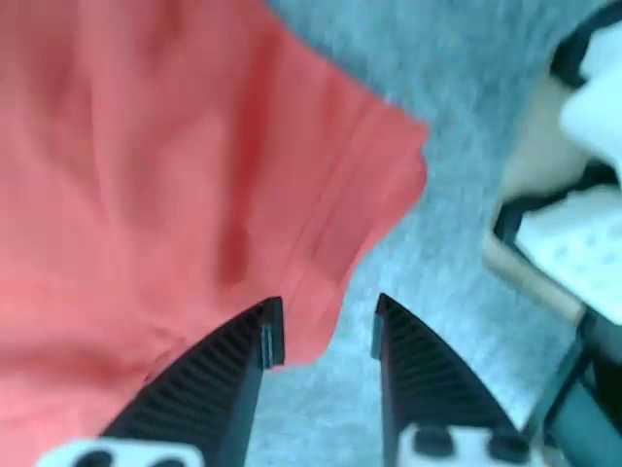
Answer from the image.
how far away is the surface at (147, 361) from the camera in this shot 167 mm.
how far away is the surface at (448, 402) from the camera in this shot 86 mm.
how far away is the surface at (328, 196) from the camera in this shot 134 mm.
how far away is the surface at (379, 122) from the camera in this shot 132 mm.
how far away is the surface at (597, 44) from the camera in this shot 121 mm.
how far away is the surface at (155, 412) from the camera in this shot 86 mm.
